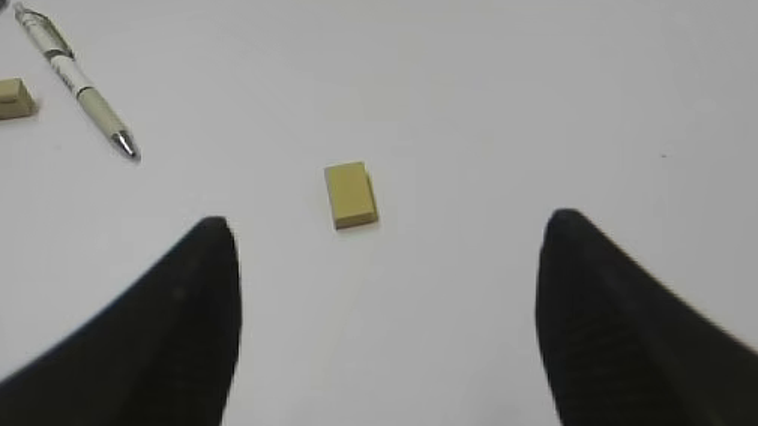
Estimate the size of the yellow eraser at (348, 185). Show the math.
Real span: about 3.4 cm
Edges: (344, 163), (357, 225)
Span in the image = sqrt((357 - 344)^2 + (225 - 163)^2) = 63 px
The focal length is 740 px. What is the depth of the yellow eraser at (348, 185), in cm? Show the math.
Distance from the camera = focal length * real span / span in the image = 740 * 3.4 / 63 = 39.9 cm
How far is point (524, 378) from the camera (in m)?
0.331
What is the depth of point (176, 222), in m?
0.376
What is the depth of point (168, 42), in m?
0.451
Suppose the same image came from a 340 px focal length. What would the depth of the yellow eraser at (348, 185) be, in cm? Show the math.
Distance from the camera = focal length * real span / span in the image = 340 * 3.4 / 63 = 18.3 cm
